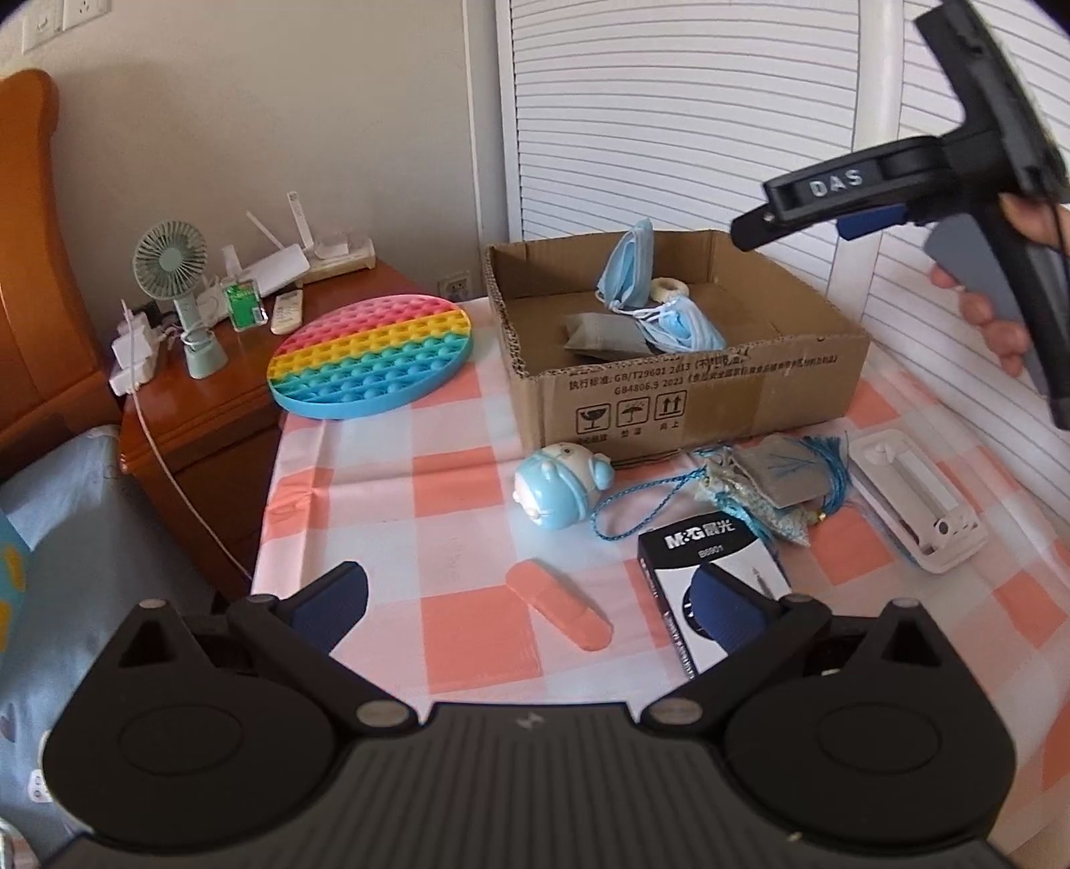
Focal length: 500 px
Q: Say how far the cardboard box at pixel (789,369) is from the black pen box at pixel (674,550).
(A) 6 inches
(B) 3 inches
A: (A)
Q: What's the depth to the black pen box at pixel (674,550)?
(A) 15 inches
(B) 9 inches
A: (B)
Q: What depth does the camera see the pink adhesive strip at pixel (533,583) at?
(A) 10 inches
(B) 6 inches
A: (A)
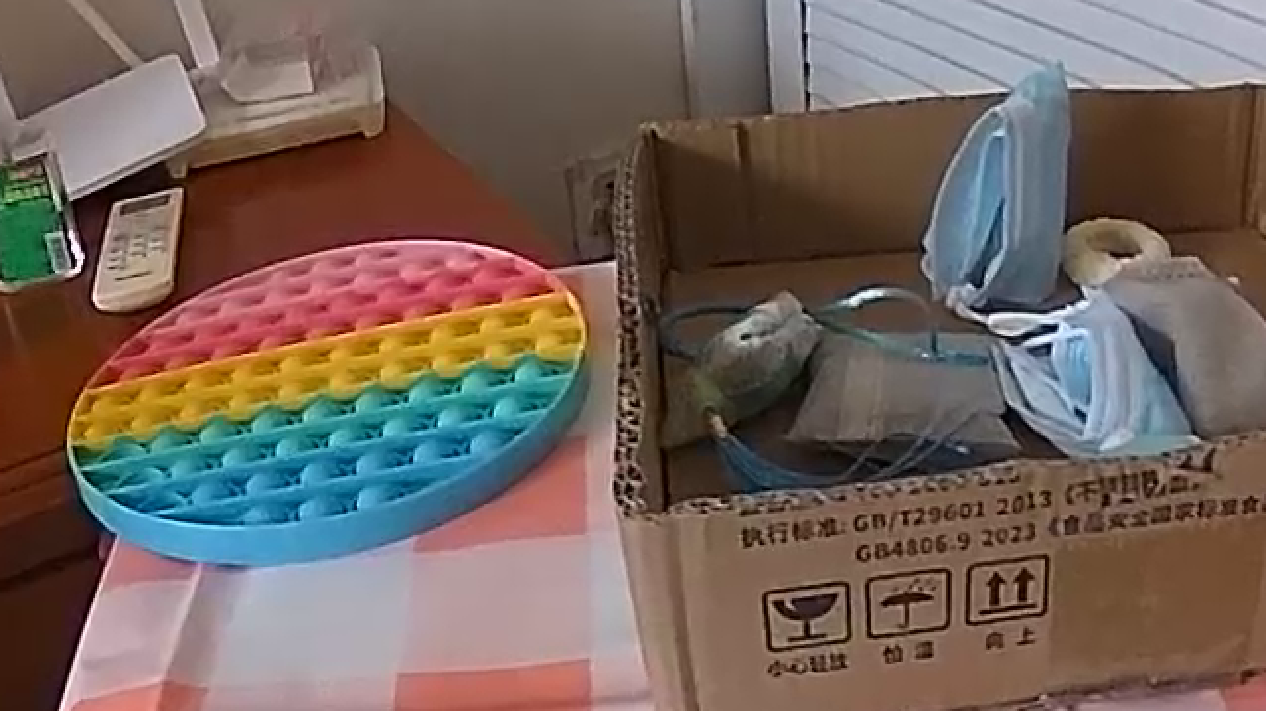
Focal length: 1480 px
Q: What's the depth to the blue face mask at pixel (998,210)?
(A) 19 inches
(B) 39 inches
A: (A)
